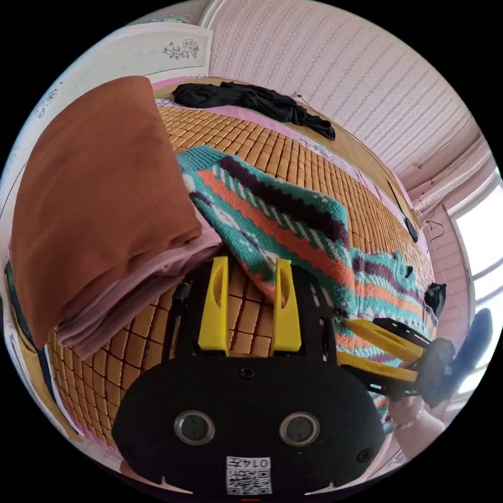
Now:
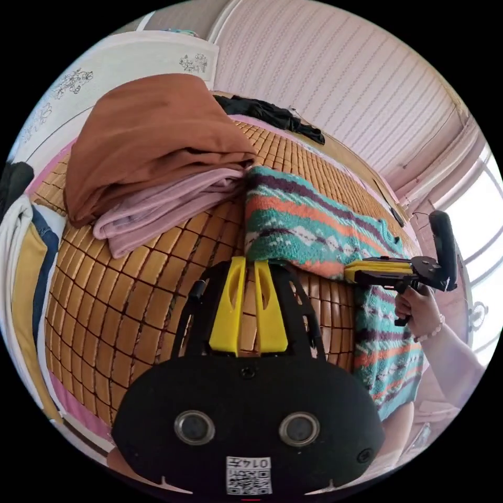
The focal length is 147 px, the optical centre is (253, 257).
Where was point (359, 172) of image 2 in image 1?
[374, 175]
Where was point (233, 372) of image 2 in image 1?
on the gripper
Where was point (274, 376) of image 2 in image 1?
on the gripper
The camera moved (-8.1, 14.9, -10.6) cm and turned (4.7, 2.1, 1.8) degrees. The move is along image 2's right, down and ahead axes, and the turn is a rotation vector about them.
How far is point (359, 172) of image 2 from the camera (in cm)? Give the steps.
In image 1: (374, 175)
Lens distortion: too large to triangulate
Depth ≈ 77.1 cm
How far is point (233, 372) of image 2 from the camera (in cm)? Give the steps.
In image 1: it moves with the camera, so can't triangulate
Depth ≈ 4.5 cm
